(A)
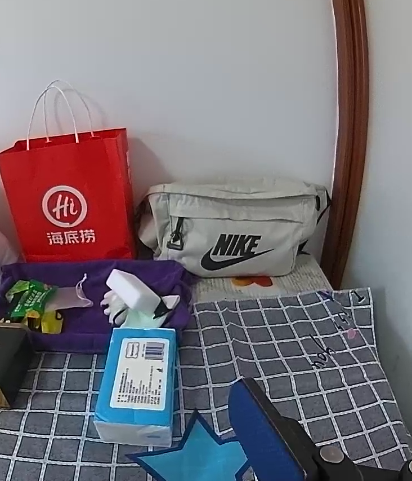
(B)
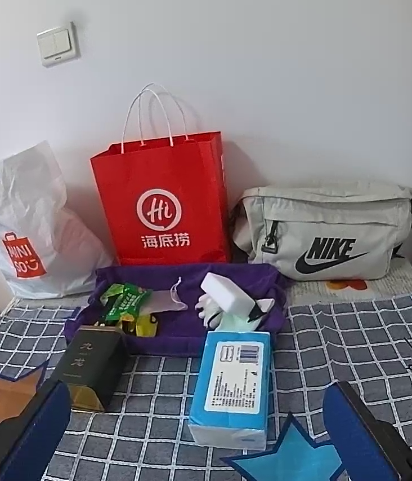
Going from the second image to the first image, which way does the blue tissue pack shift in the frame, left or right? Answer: Left.
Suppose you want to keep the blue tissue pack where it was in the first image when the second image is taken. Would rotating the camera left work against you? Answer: Yes.
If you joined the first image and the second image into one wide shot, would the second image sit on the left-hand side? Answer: Yes.
